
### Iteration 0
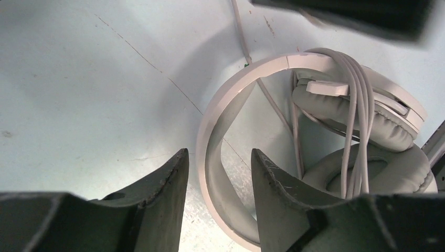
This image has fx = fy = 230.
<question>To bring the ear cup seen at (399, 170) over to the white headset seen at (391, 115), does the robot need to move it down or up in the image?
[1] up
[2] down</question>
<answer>1</answer>

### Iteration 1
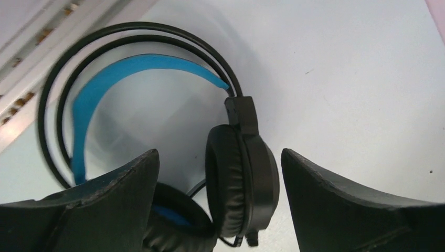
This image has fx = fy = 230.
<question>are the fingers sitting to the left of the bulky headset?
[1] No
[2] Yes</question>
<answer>2</answer>
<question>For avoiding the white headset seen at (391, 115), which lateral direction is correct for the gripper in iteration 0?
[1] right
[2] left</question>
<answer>2</answer>
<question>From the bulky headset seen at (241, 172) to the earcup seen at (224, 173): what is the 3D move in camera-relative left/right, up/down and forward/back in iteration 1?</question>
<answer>1.3 cm to the left / 0.2 cm down / 0.2 cm forward</answer>
